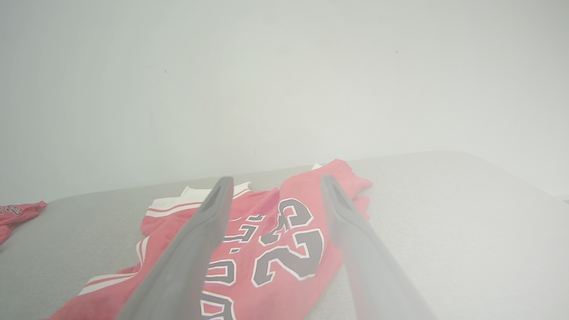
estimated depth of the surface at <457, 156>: 42.8 centimeters
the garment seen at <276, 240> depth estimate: 22.8 centimeters
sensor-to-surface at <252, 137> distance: 61.4 centimeters
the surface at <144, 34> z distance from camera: 51.7 centimeters
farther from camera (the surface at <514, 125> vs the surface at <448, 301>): The surface at <514, 125>
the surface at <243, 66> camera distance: 53.7 centimeters
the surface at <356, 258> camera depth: 6.9 centimeters
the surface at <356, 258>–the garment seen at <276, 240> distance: 16.8 centimeters
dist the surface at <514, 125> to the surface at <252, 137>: 71.3 centimeters
